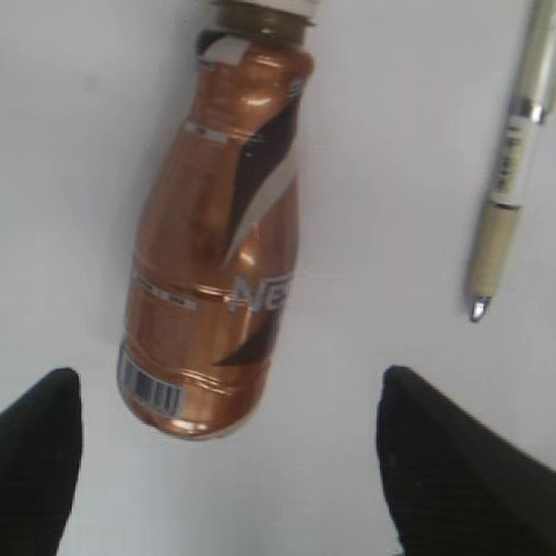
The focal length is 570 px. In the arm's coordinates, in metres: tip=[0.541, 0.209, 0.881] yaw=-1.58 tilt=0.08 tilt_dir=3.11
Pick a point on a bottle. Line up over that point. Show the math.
Bottle: at (216, 249)
Going straight down, the gripper lands at: (229, 271)
Error right in the image ≈ -0.004 m
Error up in the image ≈ 0.007 m
Image right, in the arm's axes = (cos(yaw), sin(yaw)) = (cos(-1.58), sin(-1.58)) = (-0.009, -1.000)
Image up, in the arm's axes = (-sin(yaw), cos(yaw)) = (1.000, -0.009)
Move = error right · image right + error up · image up = -0.004 · (-0.009, -1.000) + 0.007 · (1.000, -0.009) = (0.007, 0.004) m
New position = tip + move = (0.541, 0.209) + (0.007, 0.004) = (0.548, 0.213) m
Length of the move = √(0.007² + 0.004²) = 0.008 m
Lined up to begin with (within 0.02 m)? 0.008 < 0.02, so yes
